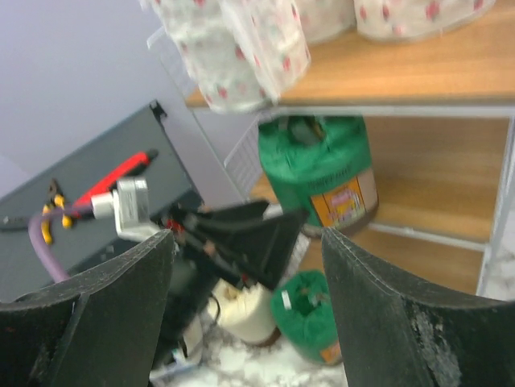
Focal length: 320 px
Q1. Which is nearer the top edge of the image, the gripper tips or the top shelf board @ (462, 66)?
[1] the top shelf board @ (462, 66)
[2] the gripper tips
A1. 1

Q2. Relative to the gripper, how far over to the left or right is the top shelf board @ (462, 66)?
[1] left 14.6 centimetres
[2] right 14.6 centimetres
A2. 2

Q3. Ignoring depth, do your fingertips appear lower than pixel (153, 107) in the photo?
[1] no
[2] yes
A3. 2

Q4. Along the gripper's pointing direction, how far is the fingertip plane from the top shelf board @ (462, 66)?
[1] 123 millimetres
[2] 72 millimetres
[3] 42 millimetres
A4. 1

